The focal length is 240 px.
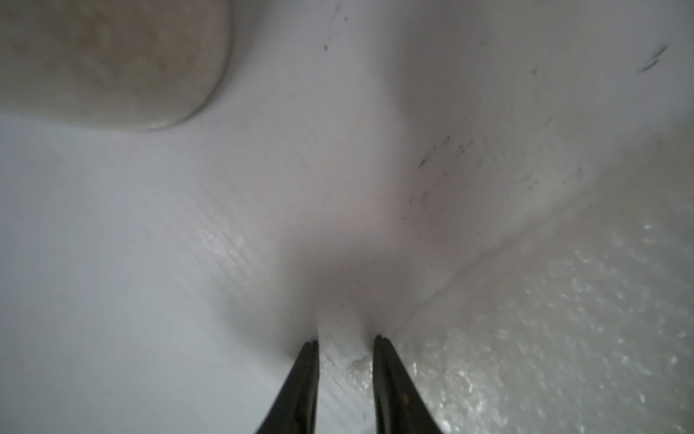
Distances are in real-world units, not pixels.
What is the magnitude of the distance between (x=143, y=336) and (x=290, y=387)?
5.3 centimetres

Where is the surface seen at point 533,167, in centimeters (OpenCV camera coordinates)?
(6.2, -1.4, 7.9)

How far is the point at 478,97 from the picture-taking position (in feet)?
0.245

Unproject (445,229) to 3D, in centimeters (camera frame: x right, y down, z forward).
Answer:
(3.3, 0.5, 8.1)

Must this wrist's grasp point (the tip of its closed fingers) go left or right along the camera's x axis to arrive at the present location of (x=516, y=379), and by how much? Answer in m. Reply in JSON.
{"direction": "right", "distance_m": 0.064}

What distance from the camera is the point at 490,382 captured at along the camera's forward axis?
0.090 m

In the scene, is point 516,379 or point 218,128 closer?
point 218,128

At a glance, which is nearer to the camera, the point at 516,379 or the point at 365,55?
the point at 365,55

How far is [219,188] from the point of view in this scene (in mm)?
73

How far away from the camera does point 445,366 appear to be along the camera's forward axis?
0.088 metres

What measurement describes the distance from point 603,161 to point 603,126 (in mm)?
11

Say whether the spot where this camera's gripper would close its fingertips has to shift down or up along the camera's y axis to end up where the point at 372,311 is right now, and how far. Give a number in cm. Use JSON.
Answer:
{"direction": "up", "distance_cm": 1.9}

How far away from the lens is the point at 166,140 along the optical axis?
0.227ft

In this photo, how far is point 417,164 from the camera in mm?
77

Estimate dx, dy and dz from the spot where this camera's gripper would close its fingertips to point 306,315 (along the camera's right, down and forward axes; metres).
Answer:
(-0.013, -0.019, -0.015)

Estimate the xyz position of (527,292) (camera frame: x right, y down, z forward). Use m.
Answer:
(0.064, 0.026, 0.085)

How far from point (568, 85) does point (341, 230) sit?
0.082 meters

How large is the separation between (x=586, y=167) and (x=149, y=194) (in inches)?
5.45

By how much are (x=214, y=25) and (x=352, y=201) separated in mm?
57

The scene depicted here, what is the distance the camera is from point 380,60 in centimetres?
7.0

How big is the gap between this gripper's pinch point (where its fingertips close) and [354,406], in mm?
17

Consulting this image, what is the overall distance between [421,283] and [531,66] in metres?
0.071

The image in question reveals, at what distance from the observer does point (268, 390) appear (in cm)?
8.6

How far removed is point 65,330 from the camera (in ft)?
0.254
